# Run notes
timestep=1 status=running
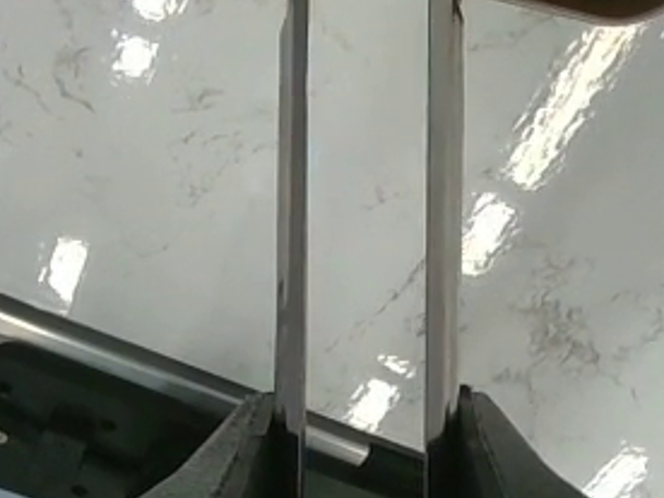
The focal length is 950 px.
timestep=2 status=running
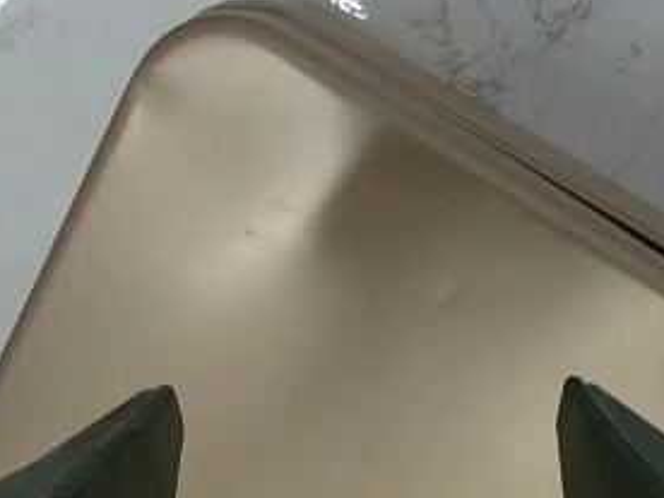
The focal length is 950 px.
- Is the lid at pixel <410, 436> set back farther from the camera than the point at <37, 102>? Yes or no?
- No
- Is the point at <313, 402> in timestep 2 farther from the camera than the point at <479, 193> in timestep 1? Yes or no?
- No
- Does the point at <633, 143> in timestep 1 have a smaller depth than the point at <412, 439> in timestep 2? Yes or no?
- No
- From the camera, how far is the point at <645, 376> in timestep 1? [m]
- 0.341 metres
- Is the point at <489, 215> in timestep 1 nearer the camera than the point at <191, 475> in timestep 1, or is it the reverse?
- The point at <191, 475> in timestep 1
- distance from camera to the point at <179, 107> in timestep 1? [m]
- 0.297 metres
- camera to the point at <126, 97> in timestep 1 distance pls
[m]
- 0.296 metres
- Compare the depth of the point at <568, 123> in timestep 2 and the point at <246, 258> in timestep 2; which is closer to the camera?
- The point at <246, 258> in timestep 2
